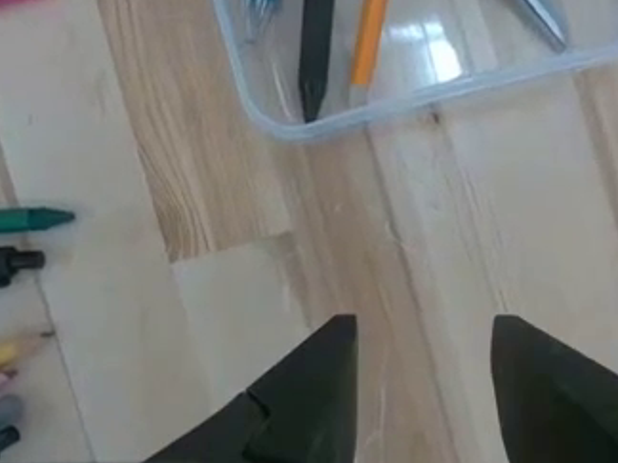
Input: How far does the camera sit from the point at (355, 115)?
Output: The point at (355, 115) lies at roughly 0.217 metres from the camera.
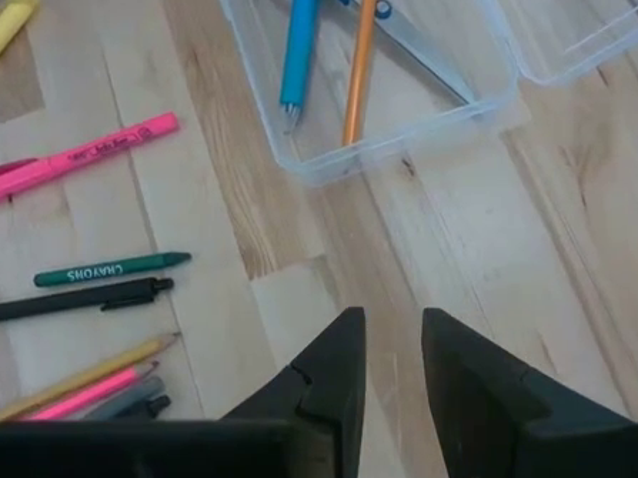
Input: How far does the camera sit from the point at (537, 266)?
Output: The point at (537, 266) lies at roughly 0.232 metres from the camera.
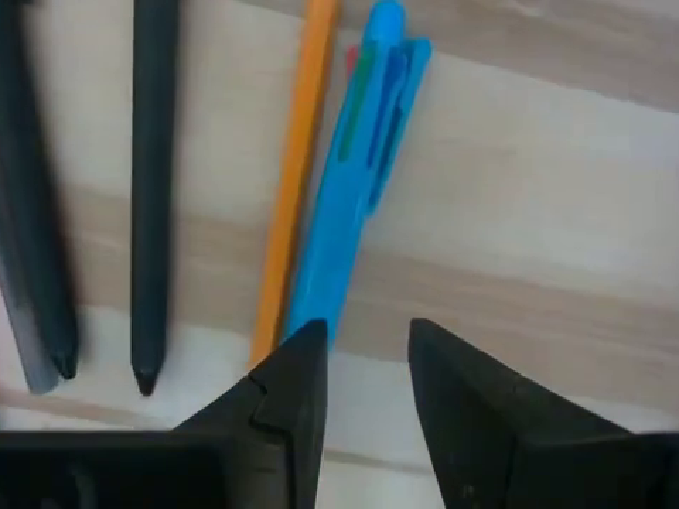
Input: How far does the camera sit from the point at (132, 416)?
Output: The point at (132, 416) lies at roughly 0.150 metres from the camera.
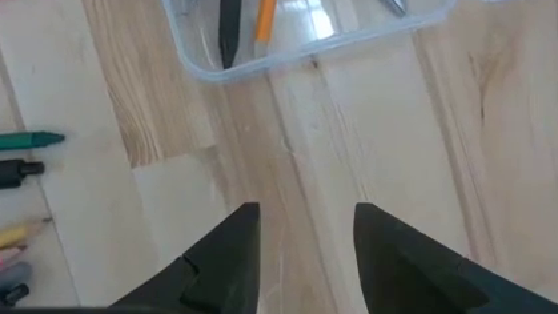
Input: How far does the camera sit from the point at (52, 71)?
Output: The point at (52, 71) lies at roughly 0.208 metres from the camera.
